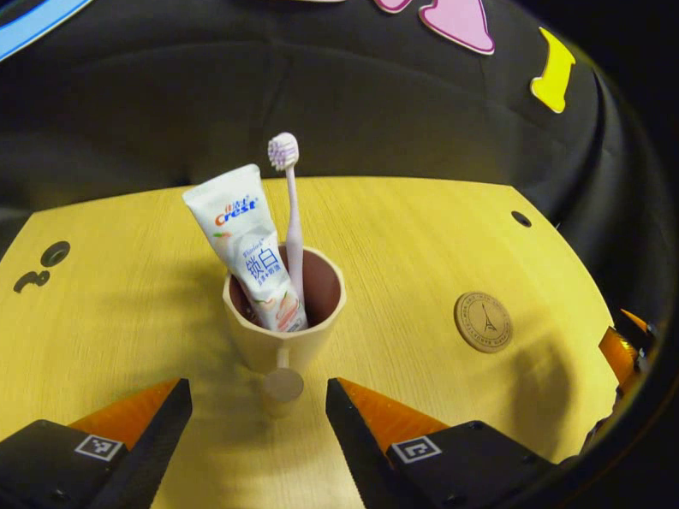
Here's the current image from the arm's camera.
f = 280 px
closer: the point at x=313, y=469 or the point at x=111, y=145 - The point at x=313, y=469.
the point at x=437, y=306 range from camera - 295 millimetres.
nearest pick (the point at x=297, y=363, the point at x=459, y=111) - The point at x=297, y=363.
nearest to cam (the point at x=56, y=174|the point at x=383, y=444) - The point at x=383, y=444.
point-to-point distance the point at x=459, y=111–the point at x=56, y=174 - 599 millimetres.
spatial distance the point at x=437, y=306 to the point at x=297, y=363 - 182 millimetres.
